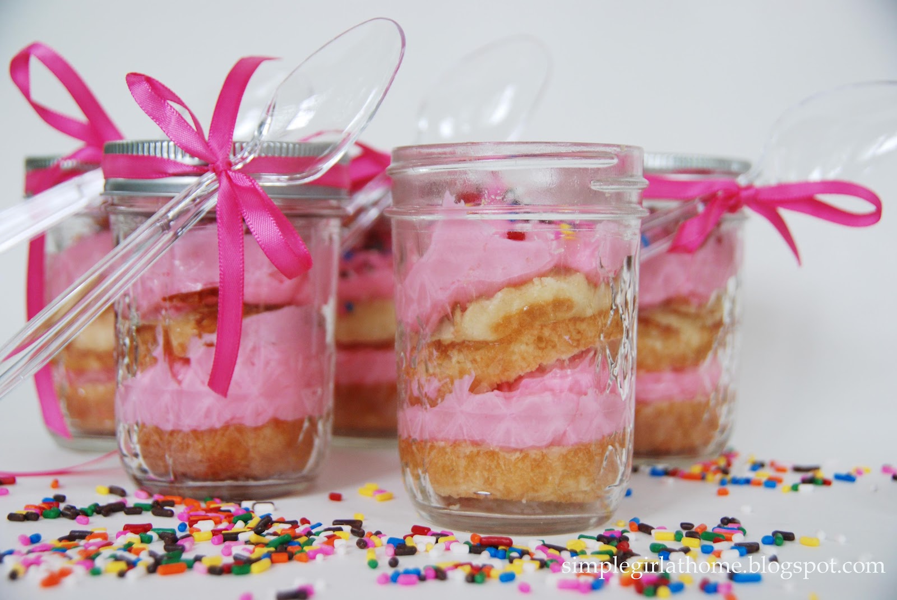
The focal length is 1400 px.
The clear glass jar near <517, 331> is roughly 6.0 centimetres across.
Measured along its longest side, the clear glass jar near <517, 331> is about 10.0 centimetres.
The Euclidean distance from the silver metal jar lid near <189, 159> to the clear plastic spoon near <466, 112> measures 14.7 centimetres.
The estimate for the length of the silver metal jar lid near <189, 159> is 6.7 centimetres.
